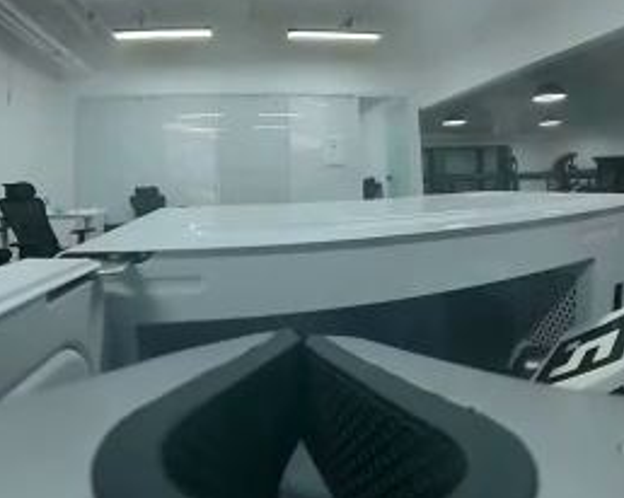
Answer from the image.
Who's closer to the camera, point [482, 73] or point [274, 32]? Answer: Of the two, point [482, 73] and point [274, 32], the one nearest the camera is point [482, 73].
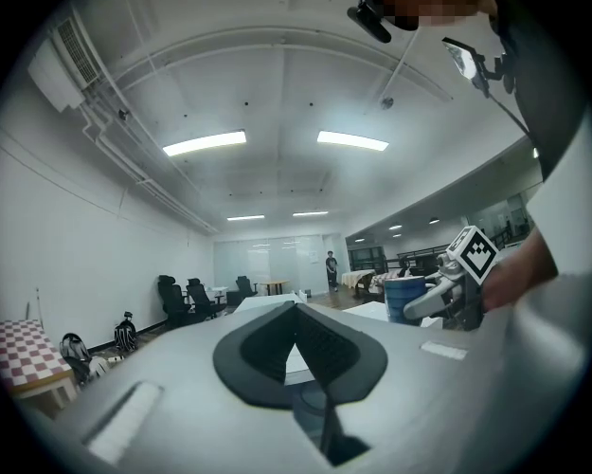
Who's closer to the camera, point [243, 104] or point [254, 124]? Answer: Of the two, point [243, 104] and point [254, 124], the one nearest the camera is point [243, 104].
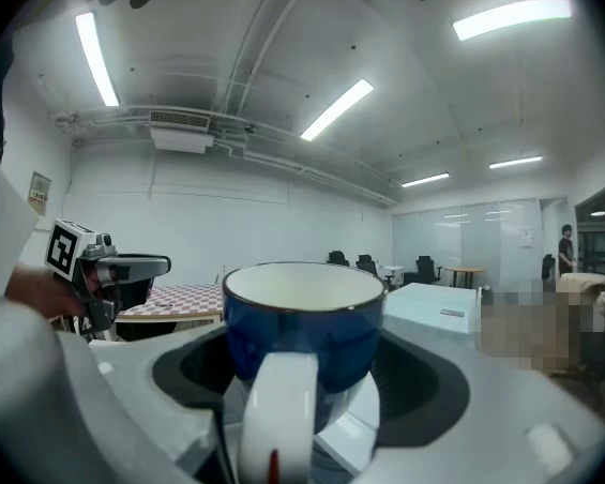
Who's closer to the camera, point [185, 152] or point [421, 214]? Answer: Of the two, point [185, 152] and point [421, 214], the one nearest the camera is point [185, 152].
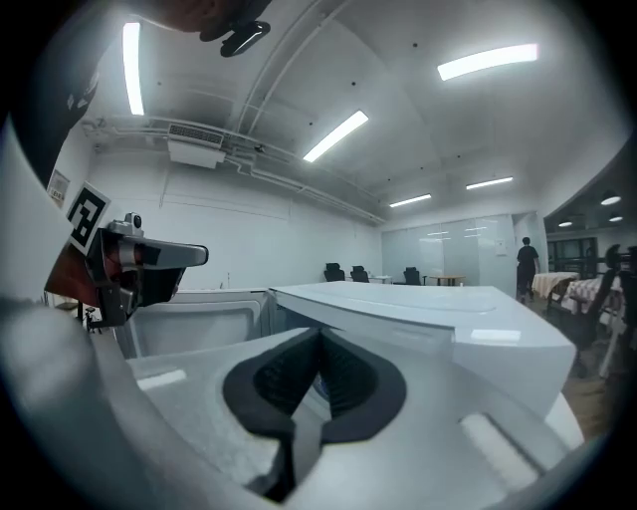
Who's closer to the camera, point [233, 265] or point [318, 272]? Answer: Of the two, point [233, 265] and point [318, 272], the one nearest the camera is point [233, 265].
